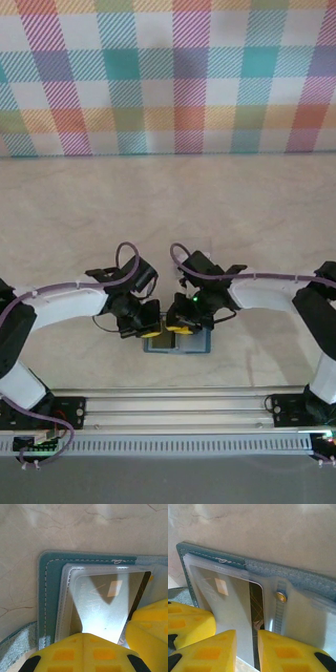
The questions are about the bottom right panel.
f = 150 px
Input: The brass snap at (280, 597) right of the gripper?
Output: yep
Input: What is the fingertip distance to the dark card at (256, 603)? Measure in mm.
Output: roughly 27 mm
